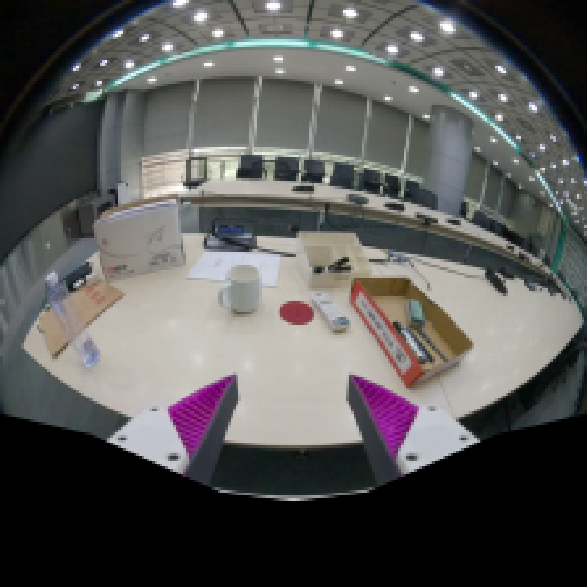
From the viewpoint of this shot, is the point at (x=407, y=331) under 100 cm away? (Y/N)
Y
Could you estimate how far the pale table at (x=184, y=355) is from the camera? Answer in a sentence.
Its depth is about 44.1 cm.
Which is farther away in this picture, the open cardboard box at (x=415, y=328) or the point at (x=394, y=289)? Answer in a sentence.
It would be the point at (x=394, y=289).
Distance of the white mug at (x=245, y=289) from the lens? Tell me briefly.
About 52.6 cm.
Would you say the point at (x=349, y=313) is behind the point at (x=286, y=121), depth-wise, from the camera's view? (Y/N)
N
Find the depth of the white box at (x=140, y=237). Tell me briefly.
Somewhere near 59.5 cm.
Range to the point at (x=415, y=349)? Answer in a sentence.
It's 49.7 cm away.
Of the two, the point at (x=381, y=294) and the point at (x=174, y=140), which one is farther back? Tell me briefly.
The point at (x=174, y=140), by depth.
